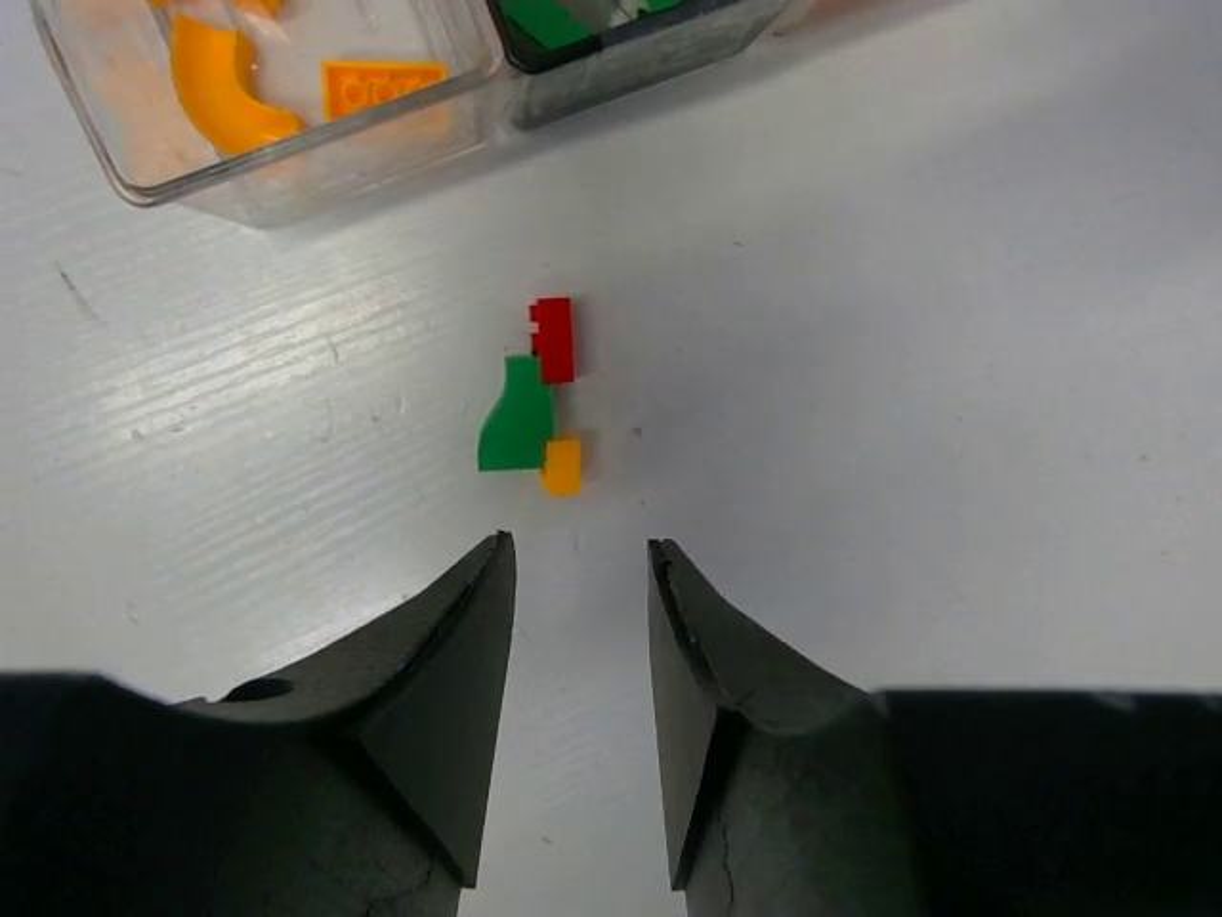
<question>Project the centers of the orange lego seen at (354, 85) and the small red plastic brick seen at (548, 314) onto the image's horizontal axis. Which end of the resulting interval, left or right, comes from the small red plastic brick seen at (548, 314)?</question>
<answer>right</answer>
<question>A person facing the same way as the camera: which side of the small red plastic brick seen at (548, 314) is the orange lego seen at (354, 85) on for them, left or right?</question>
<answer>left</answer>
<question>If the photo were flipped upside down, which of the small red plastic brick seen at (548, 314) or the orange lego seen at (354, 85) would end up nearer the top edge?</question>
<answer>the small red plastic brick</answer>
